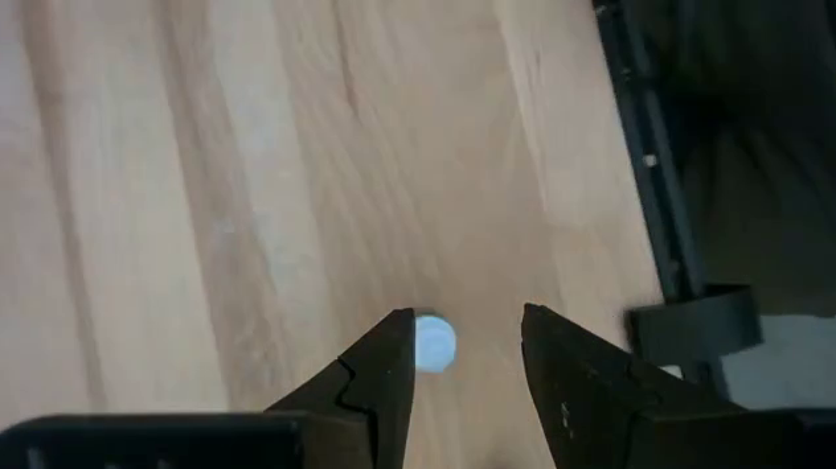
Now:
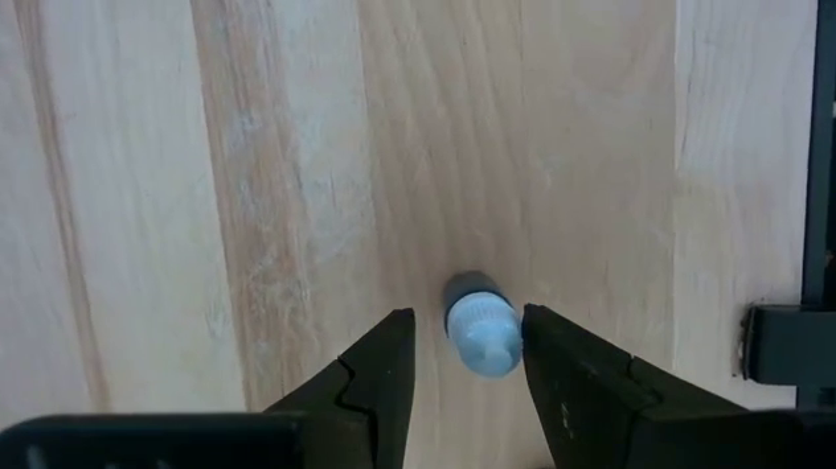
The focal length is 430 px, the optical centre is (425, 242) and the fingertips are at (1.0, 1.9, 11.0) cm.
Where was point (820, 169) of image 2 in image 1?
[649, 202]
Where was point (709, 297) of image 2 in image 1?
[595, 310]
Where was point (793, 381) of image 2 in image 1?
[673, 362]
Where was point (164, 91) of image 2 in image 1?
[160, 212]
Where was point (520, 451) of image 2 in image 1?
[469, 451]
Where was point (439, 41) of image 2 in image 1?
[360, 154]
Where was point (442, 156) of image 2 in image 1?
[372, 231]
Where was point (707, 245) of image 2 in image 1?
[582, 270]
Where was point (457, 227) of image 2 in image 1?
[391, 284]
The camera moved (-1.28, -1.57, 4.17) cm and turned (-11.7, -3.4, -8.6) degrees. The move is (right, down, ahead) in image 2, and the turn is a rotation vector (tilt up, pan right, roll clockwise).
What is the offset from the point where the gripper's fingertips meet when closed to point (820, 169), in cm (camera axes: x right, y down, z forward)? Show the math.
In image 1: (649, 202)
Lens distortion: small
Without the rotation = (649, 202) rotated by (11.7, 3.4, 8.6) degrees = (701, 147)
Parallax in x = 701 - 820 = -119 px
Pixels from centre = 701 - 425 = 276 px
Depth = (focal length · move right - pixels from centre · move ahead) / parallax = (430 · (-1.28) - 276 · 4.17) / (-119) = (-550.4 - 1150.92) / (-119) = -1701.32 / (-119) = 14.3 cm
Right of the camera ≈ 13.3 cm
Down from the camera ≈ -2.4 cm
Offset = (right, down, depth) - fingertips = (13.3, -2.4, 14.3) - (1.0, 1.9, 11.0) = (12.3, -4.3, 3.3) cm
If I closed now, would that point be between the fingertips? no
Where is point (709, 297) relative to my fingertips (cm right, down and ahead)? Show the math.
In image 1: (595, 310)
Lens distortion: small
Without the rotation = (595, 310) rotated by (11.7, 3.4, 8.6) degrees = (616, 249)
Parallax in x = 616 - 709 = -93 px
Pixels from centre = 616 - 425 = 191 px
Depth = (focal length · move right - pixels from centre · move ahead) / parallax = (430 · (-1.28) - 191 · 4.17) / (-93) = (-550.4 - 796.47) / (-93) = -1346.87 / (-93) = 14.5 cm
Right of the camera = (x - centre x) · depth / focal length = (709 - 425) · 14.5 / 430 = 9.6 cm
Down from the camera = (y - centre y) · depth / focal length = (297 - 242) · 14.5 / 430 = 1.9 cm
Offset = (right, down, depth) - fingertips = (9.6, 1.9, 14.5) - (1.0, 1.9, 11.0) = (8.6, 0.0, 3.5) cm
If I closed now, would that point be between the fingertips? no
